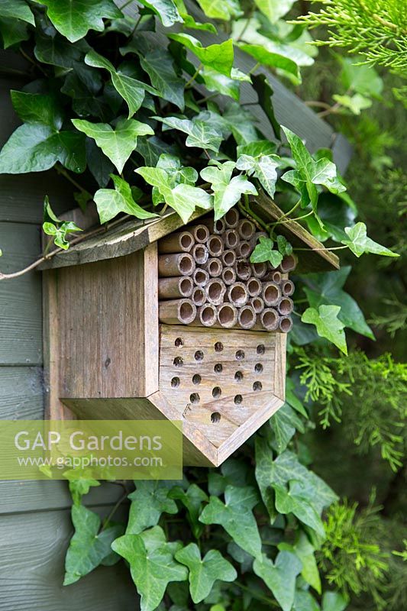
> How far is the ivy leaf at [310, 172] from where the picture was taken?
89.9 centimetres
> camera to the insect house at [176, 325] distance pls
89.2 centimetres
> Next, the distance between the surface at [30, 371] and the wooden roof at [169, 224].
22.4 centimetres
> Tell me if the bamboo tube at [176, 265] is nearer to the camera than 50 centimetres.
no
